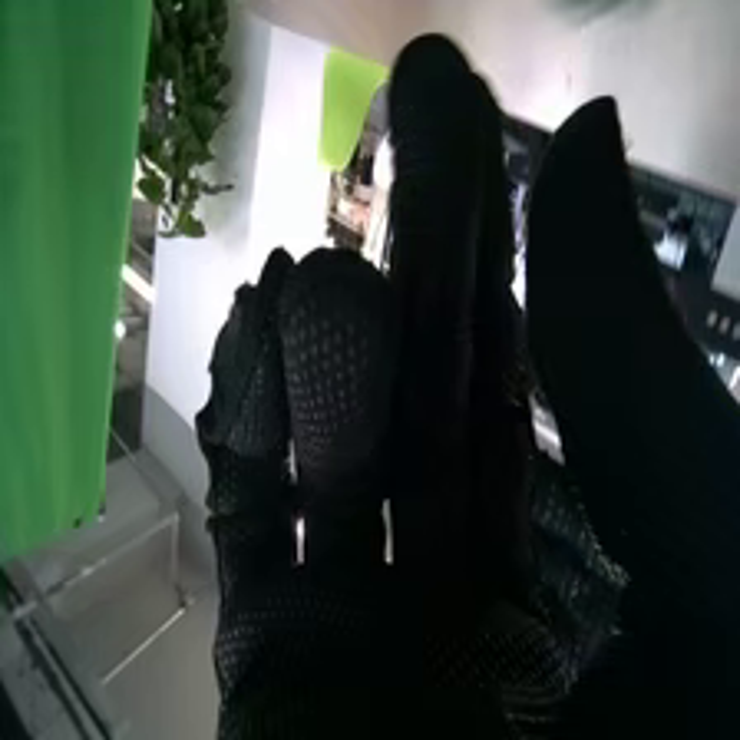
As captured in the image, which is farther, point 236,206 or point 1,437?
point 236,206

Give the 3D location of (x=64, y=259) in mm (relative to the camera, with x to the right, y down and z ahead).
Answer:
(-942, -186, 1126)

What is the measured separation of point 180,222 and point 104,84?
1.380 meters

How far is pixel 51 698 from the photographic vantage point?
1.996 m

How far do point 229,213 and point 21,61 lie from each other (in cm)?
165.7

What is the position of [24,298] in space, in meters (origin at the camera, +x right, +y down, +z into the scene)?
(-1.003, -0.111, 1.065)

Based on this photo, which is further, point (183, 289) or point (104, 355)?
point (183, 289)

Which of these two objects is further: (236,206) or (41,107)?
(236,206)

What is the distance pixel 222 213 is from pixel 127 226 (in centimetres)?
143.2

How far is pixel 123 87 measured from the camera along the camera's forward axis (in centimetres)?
117.9

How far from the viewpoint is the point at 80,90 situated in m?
1.091

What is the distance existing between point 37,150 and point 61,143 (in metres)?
0.055

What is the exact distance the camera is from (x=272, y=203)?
2576mm

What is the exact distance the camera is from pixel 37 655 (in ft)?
6.628

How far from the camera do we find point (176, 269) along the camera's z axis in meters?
2.761

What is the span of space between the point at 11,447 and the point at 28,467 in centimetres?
5.8

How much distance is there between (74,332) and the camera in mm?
1180

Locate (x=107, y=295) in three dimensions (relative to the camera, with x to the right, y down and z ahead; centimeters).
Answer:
(-89.5, -13.6, 124.4)

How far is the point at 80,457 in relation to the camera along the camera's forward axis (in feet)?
4.133

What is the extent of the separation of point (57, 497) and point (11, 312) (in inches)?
14.62

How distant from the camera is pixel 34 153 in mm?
1029
